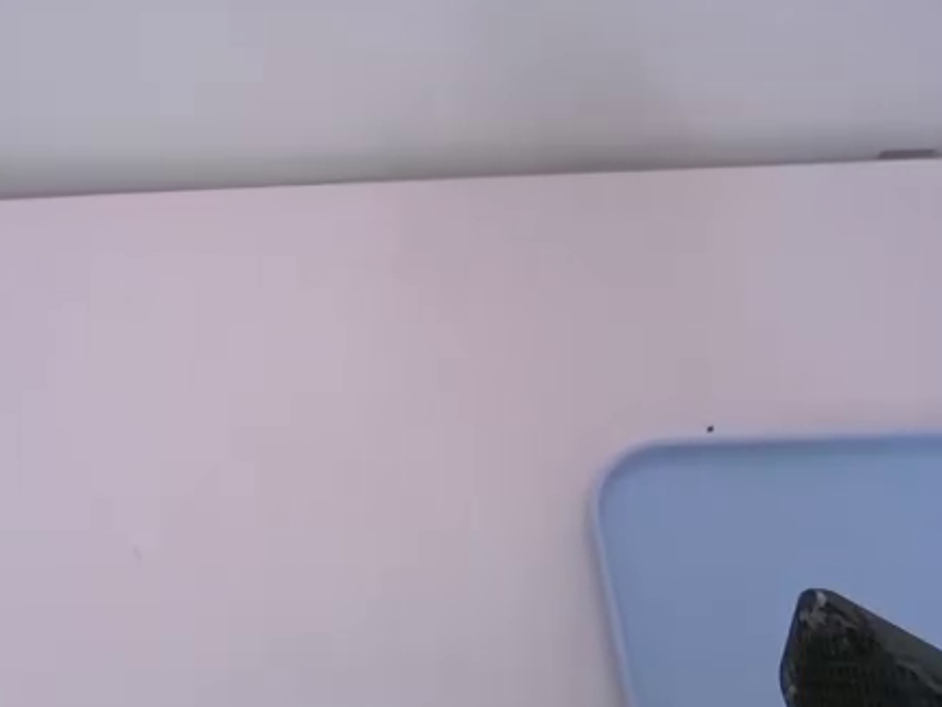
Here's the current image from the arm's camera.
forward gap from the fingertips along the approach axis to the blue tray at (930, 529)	200 mm.
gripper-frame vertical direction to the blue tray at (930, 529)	Down.
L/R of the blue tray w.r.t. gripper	Right.
